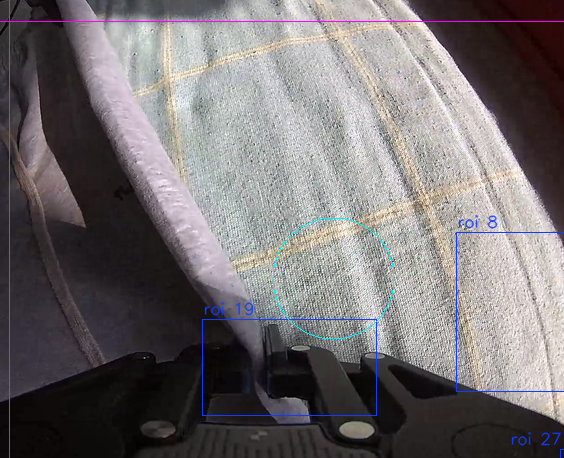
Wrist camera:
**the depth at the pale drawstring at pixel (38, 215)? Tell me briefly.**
The camera is 0.186 metres from the pale drawstring at pixel (38, 215).

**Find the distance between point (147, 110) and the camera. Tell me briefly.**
Roughly 0.207 metres from the viewpoint.

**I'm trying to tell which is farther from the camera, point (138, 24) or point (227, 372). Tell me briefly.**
Probably point (138, 24).

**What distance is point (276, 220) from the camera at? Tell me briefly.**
Point (276, 220) sits about 0.178 metres away.

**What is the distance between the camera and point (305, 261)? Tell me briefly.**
That's 0.171 metres.

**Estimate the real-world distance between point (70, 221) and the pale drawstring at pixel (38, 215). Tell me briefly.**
About 0.032 metres.

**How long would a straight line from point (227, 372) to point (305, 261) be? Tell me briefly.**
approx 0.086 metres

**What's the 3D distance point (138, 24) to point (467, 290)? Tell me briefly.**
~0.331 metres

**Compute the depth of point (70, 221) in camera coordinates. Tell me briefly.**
It's roughly 0.183 metres from the lens.

